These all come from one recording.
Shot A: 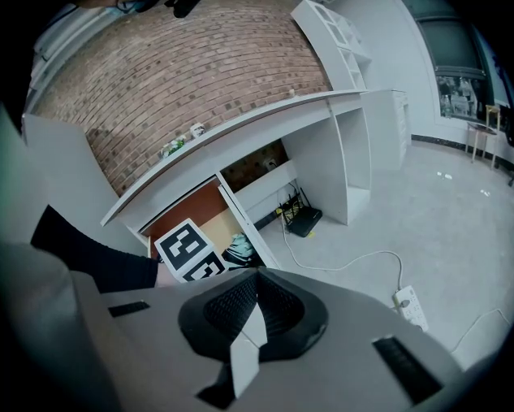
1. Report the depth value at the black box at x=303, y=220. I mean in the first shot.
Approx. 31.9 inches
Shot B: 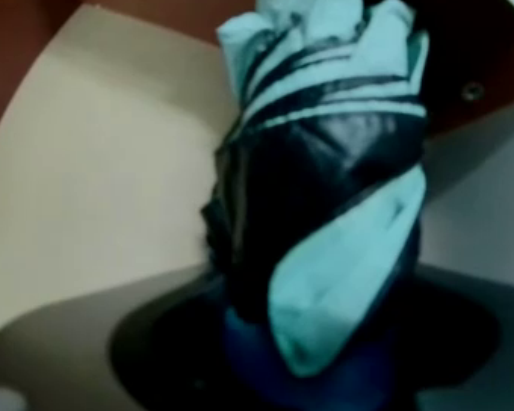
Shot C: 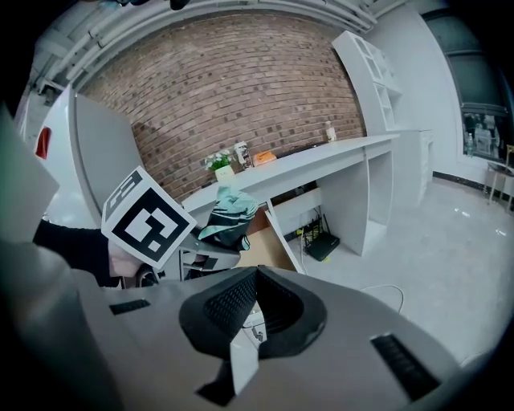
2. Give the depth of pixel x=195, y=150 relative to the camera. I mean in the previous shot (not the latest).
Approx. 4.4 inches
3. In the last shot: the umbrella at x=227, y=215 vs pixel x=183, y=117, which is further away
Pixel x=183, y=117
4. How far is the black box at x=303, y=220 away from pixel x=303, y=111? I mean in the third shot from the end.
Approx. 25.9 inches
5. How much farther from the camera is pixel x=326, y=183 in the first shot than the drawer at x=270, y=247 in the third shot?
8.9 inches
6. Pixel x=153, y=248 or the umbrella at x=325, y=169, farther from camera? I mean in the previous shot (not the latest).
Pixel x=153, y=248
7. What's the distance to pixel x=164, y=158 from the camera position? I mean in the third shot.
Approx. 27.6 inches
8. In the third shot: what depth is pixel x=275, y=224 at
Approx. 14.5 inches
